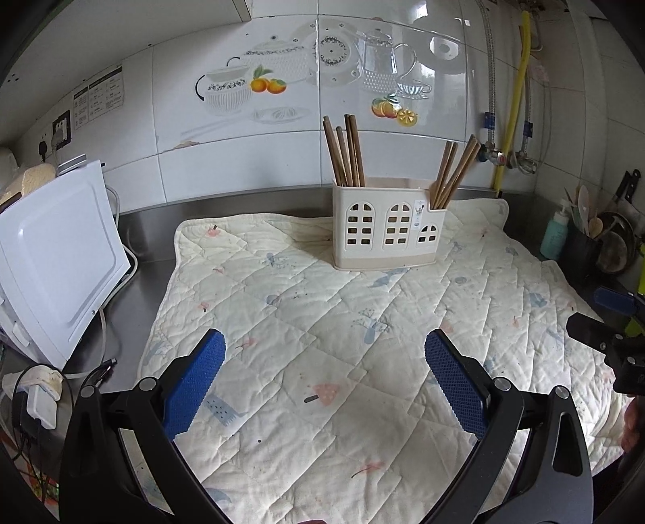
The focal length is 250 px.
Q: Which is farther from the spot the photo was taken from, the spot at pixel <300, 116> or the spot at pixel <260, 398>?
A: The spot at pixel <300, 116>
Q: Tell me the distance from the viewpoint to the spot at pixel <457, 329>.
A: 29.0 cm
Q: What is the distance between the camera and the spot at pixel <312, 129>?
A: 41.7 cm
